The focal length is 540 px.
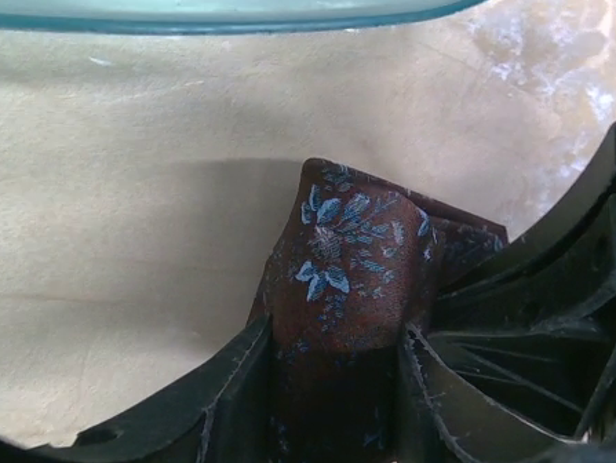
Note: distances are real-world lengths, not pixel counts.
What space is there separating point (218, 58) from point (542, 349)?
13.5 cm

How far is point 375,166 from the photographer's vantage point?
0.199 m

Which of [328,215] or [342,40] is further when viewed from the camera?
[342,40]

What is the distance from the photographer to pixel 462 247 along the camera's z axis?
8.10 inches

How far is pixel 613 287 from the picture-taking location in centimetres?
11.1

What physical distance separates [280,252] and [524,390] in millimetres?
101

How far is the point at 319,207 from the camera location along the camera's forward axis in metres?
0.118

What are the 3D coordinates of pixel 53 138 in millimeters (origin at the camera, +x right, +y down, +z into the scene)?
(-68, -25, 152)

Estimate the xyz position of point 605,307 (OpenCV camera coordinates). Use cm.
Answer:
(7.5, 1.9, 12.7)

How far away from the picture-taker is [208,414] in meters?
0.085

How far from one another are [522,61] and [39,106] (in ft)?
0.587

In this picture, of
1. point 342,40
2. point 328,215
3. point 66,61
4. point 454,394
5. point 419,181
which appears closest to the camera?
point 454,394

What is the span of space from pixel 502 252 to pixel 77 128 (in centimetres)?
13.3

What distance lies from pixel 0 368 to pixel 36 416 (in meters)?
0.019

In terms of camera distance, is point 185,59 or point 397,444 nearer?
point 397,444

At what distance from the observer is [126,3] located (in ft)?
0.260

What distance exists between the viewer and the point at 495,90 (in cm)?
21.6

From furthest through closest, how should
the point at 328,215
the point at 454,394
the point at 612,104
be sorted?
1. the point at 612,104
2. the point at 328,215
3. the point at 454,394

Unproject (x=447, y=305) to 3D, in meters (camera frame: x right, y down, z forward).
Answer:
(0.048, 0.025, 0.180)

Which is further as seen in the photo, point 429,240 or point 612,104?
point 612,104

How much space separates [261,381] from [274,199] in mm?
79

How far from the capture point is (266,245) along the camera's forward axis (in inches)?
7.41

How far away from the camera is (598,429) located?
0.149m
